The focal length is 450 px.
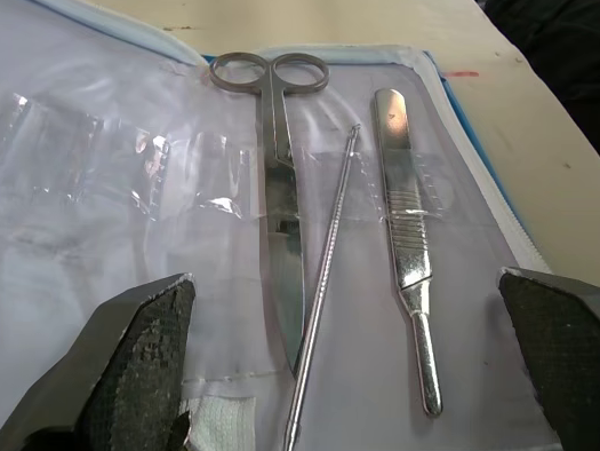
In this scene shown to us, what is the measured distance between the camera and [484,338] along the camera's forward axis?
9.3cm

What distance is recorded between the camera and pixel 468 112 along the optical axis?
16.5 cm

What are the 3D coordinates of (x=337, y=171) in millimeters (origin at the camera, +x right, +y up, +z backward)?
(11, 15, -128)

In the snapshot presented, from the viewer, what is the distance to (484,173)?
0.131 meters

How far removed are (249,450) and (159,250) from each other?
5.1cm

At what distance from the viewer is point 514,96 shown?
0.176 metres

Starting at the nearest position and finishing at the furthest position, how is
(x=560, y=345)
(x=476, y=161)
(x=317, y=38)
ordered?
1. (x=560, y=345)
2. (x=476, y=161)
3. (x=317, y=38)

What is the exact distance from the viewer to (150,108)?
0.141 metres

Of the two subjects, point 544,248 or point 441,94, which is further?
point 441,94

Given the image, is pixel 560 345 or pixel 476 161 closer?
pixel 560 345

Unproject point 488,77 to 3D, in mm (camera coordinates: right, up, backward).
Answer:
(78, 61, -185)

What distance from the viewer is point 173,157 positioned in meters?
0.127

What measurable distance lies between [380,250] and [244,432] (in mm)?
52

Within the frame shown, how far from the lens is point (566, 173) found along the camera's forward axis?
0.143 m

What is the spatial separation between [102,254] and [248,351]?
42 mm

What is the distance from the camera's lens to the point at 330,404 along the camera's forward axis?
0.084 meters

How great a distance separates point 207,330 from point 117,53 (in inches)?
4.31
